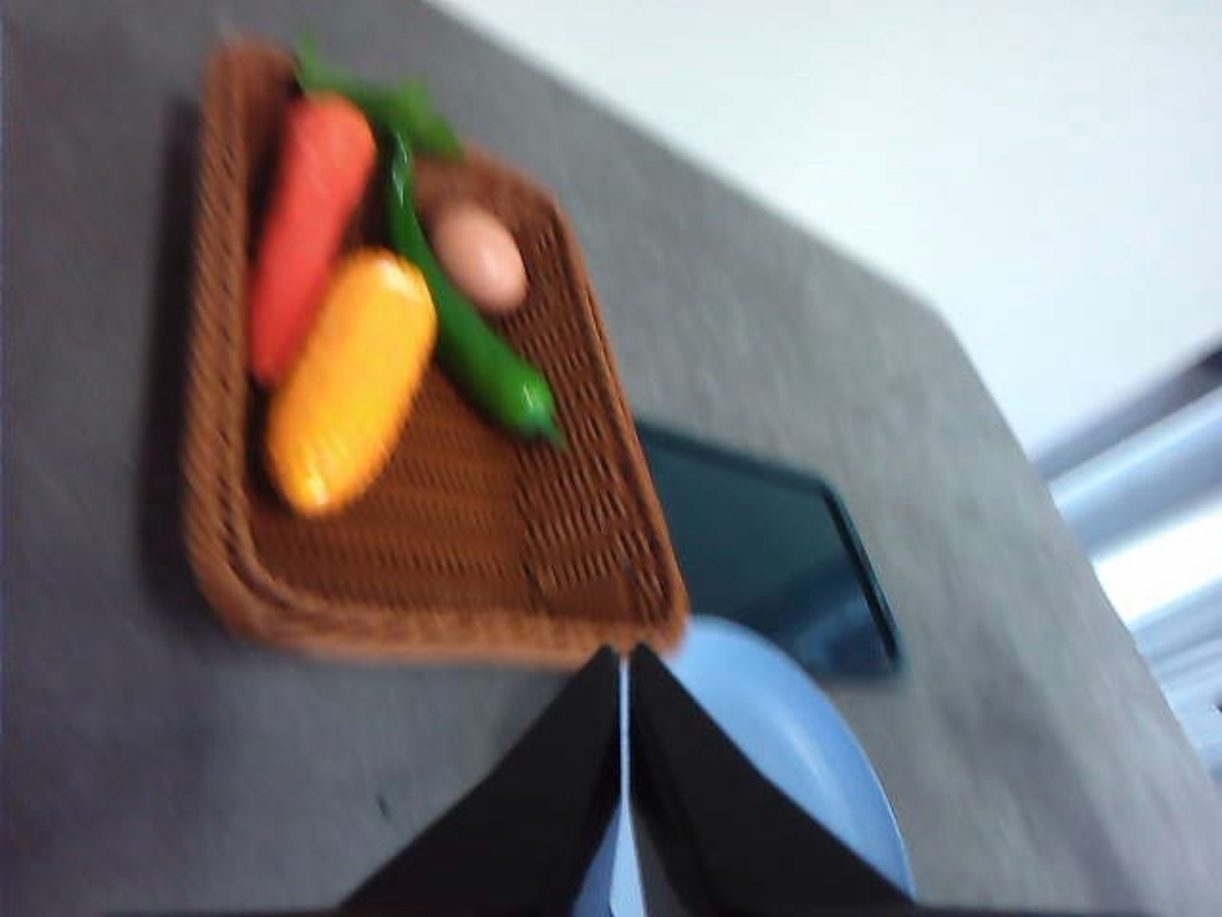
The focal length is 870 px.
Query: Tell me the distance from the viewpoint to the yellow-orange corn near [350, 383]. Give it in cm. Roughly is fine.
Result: 32 cm
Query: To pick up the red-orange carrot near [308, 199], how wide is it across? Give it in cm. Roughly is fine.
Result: 3 cm
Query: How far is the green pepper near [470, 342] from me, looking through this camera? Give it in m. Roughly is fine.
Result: 0.42 m
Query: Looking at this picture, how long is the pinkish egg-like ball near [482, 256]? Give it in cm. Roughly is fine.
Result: 7 cm
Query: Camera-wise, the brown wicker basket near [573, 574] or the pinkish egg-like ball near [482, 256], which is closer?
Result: the brown wicker basket
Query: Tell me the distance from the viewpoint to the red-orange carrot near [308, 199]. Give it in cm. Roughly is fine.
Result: 37 cm
